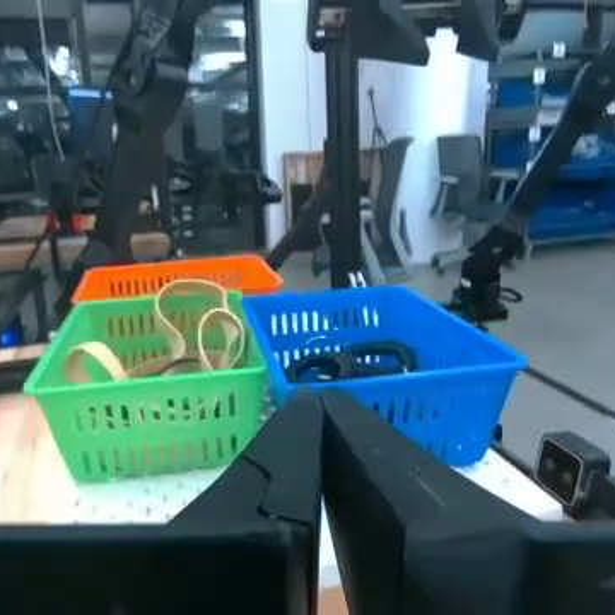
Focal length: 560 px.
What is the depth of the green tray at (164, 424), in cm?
24.7
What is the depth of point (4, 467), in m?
0.543
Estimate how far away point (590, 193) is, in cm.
471.7
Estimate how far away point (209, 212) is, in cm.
241.6
